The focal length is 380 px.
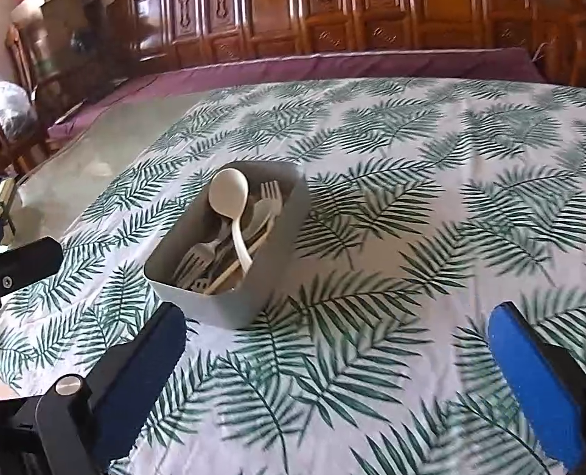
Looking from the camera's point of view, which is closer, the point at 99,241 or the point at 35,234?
the point at 99,241

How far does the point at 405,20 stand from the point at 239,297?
125.7cm

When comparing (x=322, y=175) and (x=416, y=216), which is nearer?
(x=416, y=216)

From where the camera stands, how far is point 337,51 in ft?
4.318

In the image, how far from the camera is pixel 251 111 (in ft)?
2.423

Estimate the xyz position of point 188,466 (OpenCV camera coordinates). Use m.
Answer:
(-0.091, 0.189, 0.260)

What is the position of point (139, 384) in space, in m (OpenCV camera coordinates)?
(-0.043, 0.041, 0.092)

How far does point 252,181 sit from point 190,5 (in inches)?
57.51

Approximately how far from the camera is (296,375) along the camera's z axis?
1.006 ft

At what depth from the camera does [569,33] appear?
2.050 ft

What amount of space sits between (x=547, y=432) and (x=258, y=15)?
1.639m

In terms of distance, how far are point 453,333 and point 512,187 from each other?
22.7 cm

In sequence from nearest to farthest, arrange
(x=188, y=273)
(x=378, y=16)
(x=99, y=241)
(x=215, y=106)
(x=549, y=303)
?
(x=549, y=303) → (x=188, y=273) → (x=99, y=241) → (x=215, y=106) → (x=378, y=16)

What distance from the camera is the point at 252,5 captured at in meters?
1.354

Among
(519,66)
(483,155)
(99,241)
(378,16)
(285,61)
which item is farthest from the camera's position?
(285,61)

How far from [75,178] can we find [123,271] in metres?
0.403

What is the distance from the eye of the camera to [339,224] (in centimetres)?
43.2

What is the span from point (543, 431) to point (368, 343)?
245mm

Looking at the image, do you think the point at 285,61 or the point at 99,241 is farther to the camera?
the point at 285,61

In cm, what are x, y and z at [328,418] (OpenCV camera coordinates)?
(2.4, 14.4, 27.1)

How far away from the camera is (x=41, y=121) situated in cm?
152.5

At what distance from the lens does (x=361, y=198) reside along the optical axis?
45.8 centimetres

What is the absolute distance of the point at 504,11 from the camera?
98.0cm
